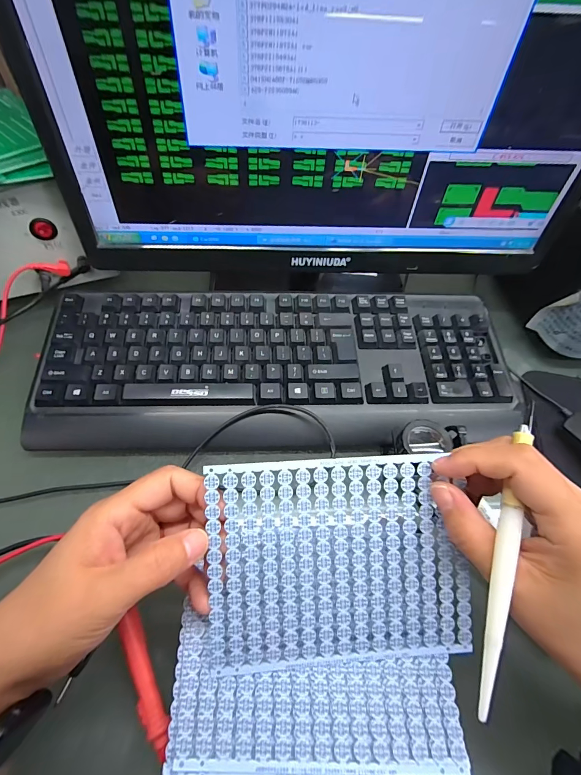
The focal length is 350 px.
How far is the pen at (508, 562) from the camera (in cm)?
17.5
